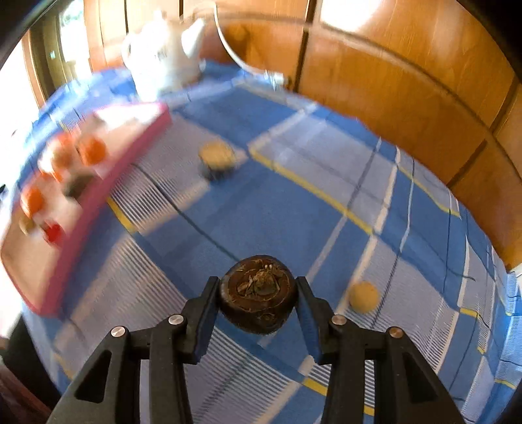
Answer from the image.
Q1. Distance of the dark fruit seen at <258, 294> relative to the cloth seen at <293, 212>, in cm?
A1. 11.1 cm

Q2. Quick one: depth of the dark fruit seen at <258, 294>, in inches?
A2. 3.8 in

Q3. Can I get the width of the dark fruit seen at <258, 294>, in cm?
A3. 4.2 cm

